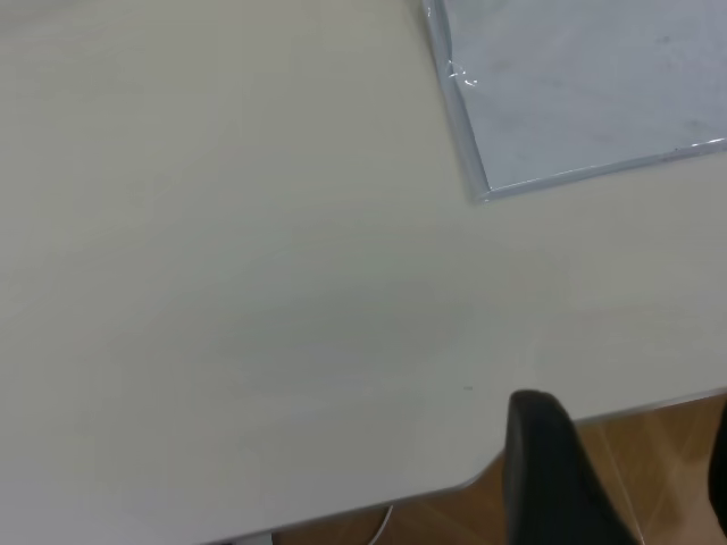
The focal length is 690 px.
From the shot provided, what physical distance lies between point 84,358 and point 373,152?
266 mm

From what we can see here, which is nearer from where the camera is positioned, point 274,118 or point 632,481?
point 274,118

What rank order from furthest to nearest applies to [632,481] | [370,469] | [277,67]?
[632,481]
[277,67]
[370,469]

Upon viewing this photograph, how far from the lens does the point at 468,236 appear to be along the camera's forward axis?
0.525 metres

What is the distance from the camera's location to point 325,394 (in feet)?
1.570

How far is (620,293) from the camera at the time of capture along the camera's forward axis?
502 millimetres

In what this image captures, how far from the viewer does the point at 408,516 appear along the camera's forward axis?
1186 mm

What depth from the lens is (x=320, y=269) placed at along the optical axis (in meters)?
0.518

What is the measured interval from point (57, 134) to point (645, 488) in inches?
44.38

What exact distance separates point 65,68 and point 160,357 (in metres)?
0.287

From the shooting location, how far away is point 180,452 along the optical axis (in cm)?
46.6

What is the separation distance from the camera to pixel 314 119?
57.4 cm

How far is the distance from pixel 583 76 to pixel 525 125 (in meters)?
0.070

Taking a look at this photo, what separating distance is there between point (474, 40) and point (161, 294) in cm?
33.6

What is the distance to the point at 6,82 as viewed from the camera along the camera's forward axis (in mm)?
603

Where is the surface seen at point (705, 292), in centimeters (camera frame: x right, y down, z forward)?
(23.8, 0.8, 49.9)

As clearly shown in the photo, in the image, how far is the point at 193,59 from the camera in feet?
1.984

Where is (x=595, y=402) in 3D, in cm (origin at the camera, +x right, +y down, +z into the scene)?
(15.1, 8.2, 47.0)

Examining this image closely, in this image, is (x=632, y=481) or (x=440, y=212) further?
(x=632, y=481)

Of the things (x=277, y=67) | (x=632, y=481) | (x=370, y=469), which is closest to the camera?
(x=370, y=469)

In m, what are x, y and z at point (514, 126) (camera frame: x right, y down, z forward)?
(0.115, -0.125, 0.562)

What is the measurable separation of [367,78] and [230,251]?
192 millimetres

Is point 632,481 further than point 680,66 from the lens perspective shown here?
Yes
